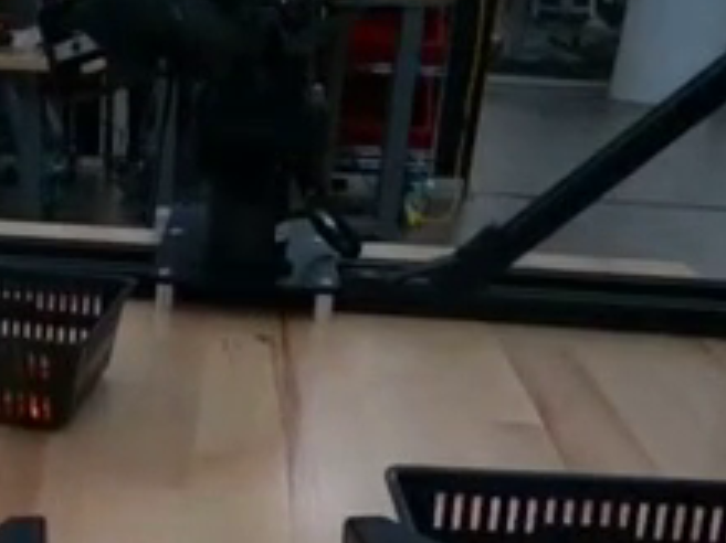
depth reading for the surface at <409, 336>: 0.72 m
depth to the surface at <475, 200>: 4.06 m
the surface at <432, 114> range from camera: 3.92 m
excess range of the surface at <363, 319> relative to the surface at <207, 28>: 0.21 m
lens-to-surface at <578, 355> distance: 0.71 m
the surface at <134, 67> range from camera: 0.55 m
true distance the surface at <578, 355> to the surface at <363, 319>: 0.14 m
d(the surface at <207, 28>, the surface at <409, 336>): 0.27 m
